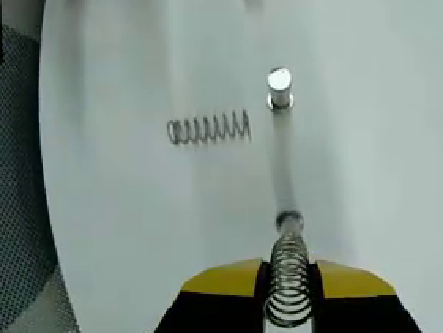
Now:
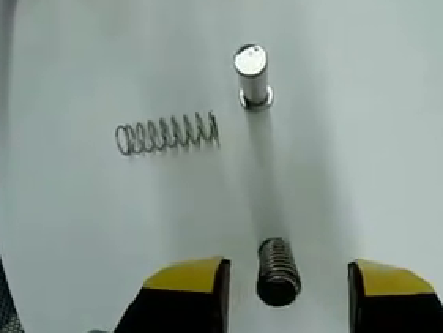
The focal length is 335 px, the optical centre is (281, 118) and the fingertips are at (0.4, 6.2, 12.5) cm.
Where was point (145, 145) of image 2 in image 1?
[190, 137]
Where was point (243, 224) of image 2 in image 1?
[269, 211]
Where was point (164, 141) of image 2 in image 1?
[206, 133]
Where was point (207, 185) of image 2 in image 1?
[240, 173]
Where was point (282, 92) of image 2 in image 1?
[301, 96]
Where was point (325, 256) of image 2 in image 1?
[332, 245]
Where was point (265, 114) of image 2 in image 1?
[288, 115]
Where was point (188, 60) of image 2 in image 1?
[225, 68]
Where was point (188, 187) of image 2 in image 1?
[224, 173]
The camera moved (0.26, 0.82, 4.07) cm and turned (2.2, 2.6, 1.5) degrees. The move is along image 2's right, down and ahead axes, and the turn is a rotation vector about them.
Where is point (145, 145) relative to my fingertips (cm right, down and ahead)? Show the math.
In image 1: (190, 137)
Lens distortion: too large to triangulate
Estimated depth ≈ 16.4 cm
Right of the camera ≈ -7.1 cm
Down from the camera ≈ 1.5 cm
Offset = (right, down, depth) - fingertips = (-7.1, 1.5, 16.4) - (0.4, 6.2, 12.5) = (-7.5, -4.7, 3.9) cm
Would the fingertips close on that exact spot? no
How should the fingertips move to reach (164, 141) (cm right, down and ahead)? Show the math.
In image 1: (206, 133)
Lens distortion: too large to triangulate
Estimated depth ≈ 16.5 cm
Right of the camera ≈ -6.1 cm
Down from the camera ≈ 1.2 cm
Offset = (right, down, depth) - fingertips = (-6.1, 1.2, 16.5) - (0.4, 6.2, 12.5) = (-6.5, -5.0, 4.0) cm
Would the fingertips close on that exact spot? no
